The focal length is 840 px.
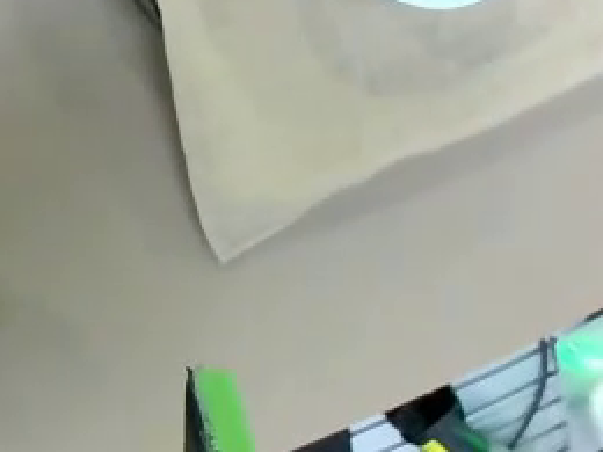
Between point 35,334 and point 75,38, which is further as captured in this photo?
point 35,334

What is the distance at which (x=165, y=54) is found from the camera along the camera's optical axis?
36.0cm

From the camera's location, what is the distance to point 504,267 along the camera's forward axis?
0.475m

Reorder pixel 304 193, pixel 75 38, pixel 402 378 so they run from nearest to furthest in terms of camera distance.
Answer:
1. pixel 75 38
2. pixel 304 193
3. pixel 402 378

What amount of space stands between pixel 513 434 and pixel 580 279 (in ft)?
0.878

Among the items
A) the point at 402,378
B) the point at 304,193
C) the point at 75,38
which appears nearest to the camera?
the point at 75,38

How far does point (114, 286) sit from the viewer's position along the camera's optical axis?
1.377 ft

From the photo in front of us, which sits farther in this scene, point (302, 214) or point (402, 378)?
point (402, 378)

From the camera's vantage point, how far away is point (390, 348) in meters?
0.474

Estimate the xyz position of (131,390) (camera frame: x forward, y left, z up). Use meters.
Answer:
(0.443, 0.090, -0.090)

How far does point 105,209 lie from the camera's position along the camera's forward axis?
1.328 ft

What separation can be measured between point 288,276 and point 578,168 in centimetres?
17.7

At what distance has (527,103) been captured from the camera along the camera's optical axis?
41.6 cm

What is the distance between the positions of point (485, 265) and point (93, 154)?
0.740 feet

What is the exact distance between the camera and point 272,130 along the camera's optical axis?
40.3 cm

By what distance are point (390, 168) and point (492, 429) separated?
0.362 metres

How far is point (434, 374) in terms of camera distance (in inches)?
19.23

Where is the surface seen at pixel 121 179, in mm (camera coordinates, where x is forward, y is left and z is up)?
(401, 87, 22)

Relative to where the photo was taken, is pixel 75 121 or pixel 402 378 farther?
pixel 402 378

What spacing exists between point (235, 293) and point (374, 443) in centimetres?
29.1

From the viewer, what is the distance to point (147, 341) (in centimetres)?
43.5

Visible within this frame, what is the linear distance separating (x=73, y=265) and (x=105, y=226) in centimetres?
2.7

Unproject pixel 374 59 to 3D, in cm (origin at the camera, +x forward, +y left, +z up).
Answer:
(39.9, -3.6, 7.9)
